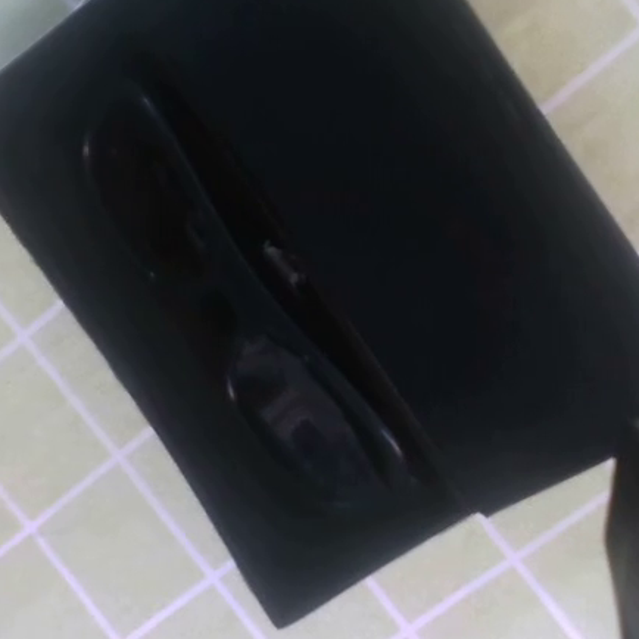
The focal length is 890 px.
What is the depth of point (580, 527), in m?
0.262
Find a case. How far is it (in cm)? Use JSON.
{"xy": [464, 251], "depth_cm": 21.1}
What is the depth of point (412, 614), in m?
0.277
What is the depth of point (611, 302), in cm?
20.3
